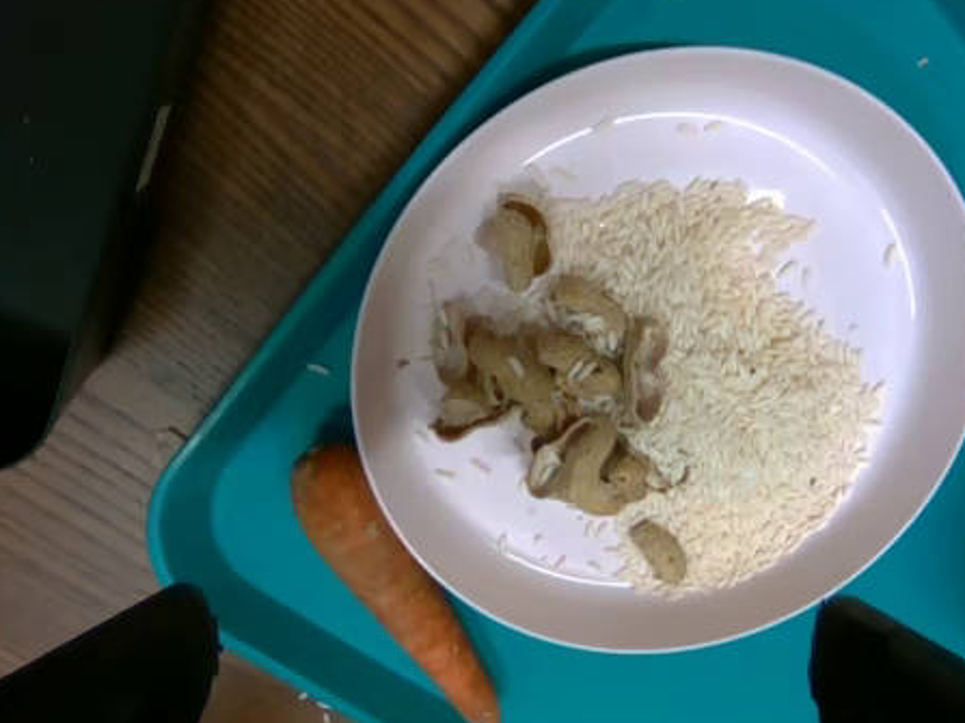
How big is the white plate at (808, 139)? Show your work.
Physical size: about 18.3 cm
Edges: (439, 580), (899, 120)
Apparent size = sqrt((899 - 439)^2 + (580 - 120)^2) = 651 px
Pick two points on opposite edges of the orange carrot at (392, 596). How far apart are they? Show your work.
Physical size: about 2.0 cm
Edges: (372, 609), (429, 575)
Apparent size = sqrt((429 - 372)^2 + (609 - 575)^2) = 66 px
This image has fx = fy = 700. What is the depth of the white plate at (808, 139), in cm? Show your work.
Distance from the camera = focal length * physical size / apparent size = 700 * 18.3 / 651 = 19.7 cm
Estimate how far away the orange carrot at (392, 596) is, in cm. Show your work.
Distance from the camera = focal length * physical size / apparent size = 700 * 2.0 / 66 = 21.2 cm
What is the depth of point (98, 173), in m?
0.19
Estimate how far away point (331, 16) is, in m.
0.18
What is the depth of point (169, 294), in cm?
20.5
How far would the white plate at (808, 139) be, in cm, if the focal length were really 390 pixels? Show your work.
Distance from the camera = focal length * physical size / apparent size = 390 * 18.3 / 651 = 11.0 cm
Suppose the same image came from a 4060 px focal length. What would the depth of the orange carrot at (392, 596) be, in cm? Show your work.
Distance from the camera = focal length * physical size / apparent size = 4060 * 2.0 / 66 = 123.0 cm
